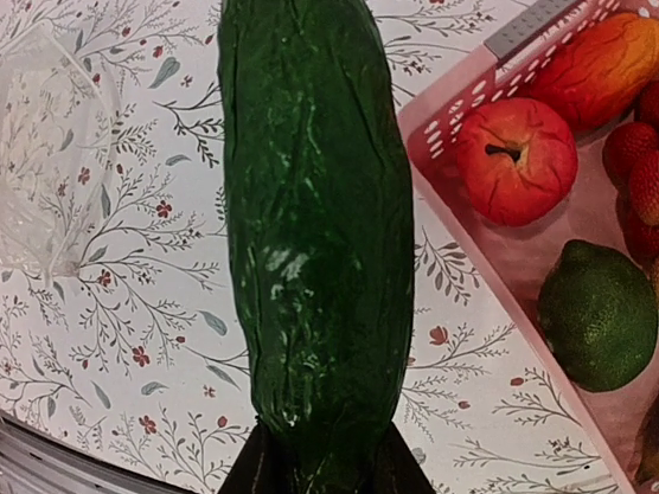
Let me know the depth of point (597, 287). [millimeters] 160
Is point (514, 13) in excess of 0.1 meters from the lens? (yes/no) yes
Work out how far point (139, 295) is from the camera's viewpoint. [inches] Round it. 12
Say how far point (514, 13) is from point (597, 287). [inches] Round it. 7
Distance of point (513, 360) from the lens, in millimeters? 226
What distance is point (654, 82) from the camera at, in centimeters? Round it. 17
